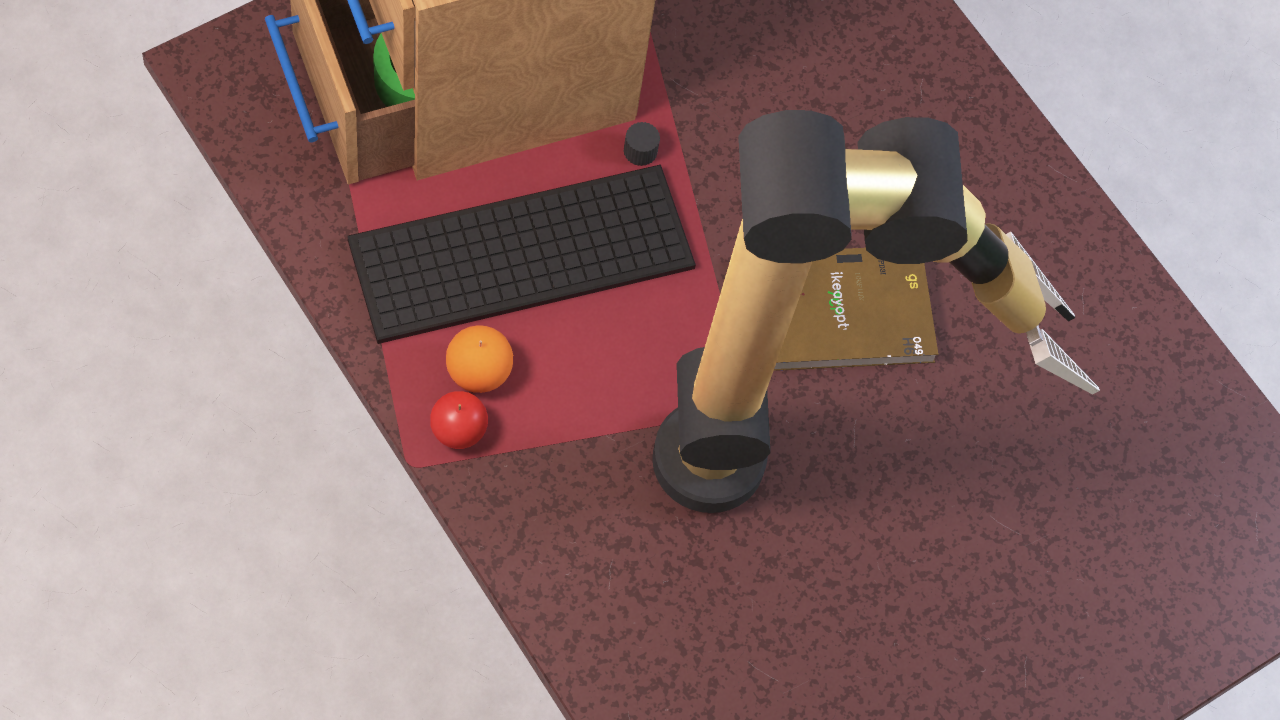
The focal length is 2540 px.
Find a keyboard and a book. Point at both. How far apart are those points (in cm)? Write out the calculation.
Keyboard: pixel (519, 253), depth ≈ 276.6 cm
Book: pixel (860, 315), depth ≈ 276.5 cm
Gap in the image plane ≈ 37.7 cm
Depth gap = 276.6 − 276.5 = 0.1 cm
Total distance = √(gap in the image plane² + depth gap²) = √(37.7² + 0.1²) = 37.7 cm
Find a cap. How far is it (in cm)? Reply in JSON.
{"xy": [641, 143], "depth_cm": 282.0}
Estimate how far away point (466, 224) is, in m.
2.776
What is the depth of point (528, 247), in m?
2.773
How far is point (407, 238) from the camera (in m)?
2.762
